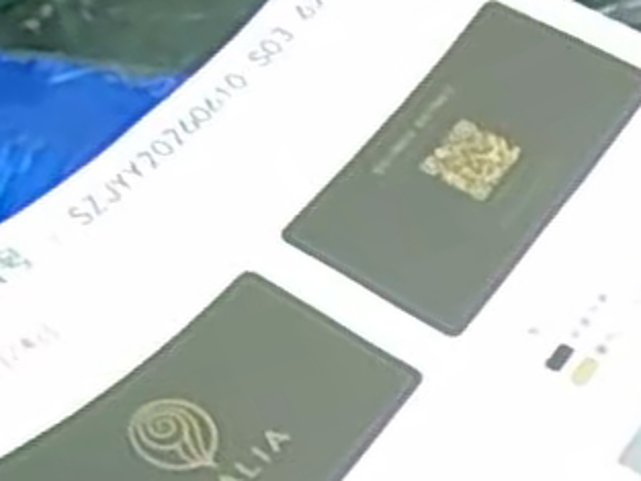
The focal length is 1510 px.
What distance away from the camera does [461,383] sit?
32.5 cm

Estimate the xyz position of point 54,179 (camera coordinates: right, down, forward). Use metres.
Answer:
(-0.065, -0.015, 0.372)

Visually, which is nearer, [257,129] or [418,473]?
[418,473]

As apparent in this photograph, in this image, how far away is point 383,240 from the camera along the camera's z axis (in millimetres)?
351

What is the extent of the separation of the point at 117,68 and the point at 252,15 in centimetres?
3.8

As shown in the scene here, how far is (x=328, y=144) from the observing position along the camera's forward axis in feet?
1.22

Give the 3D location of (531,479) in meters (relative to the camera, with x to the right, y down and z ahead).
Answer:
(0.043, 0.049, 0.310)

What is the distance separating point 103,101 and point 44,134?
17mm

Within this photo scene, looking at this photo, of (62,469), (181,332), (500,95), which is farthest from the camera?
(500,95)

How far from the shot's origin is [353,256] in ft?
1.14

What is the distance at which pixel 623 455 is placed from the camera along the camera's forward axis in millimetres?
311

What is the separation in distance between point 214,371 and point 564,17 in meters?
0.13

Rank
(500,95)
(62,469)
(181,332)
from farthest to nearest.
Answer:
(500,95) → (181,332) → (62,469)

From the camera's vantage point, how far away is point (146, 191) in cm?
36.4

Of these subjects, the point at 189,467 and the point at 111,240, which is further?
the point at 111,240

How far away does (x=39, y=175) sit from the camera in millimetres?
374

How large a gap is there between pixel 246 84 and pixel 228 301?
0.224 feet

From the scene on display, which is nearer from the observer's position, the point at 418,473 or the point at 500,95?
the point at 418,473

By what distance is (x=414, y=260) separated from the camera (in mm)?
347

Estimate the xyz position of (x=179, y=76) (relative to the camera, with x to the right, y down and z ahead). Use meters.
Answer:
(-0.036, -0.042, 0.389)

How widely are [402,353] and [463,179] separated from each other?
0.05 m

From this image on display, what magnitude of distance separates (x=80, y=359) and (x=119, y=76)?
0.317 feet

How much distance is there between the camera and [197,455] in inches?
12.38
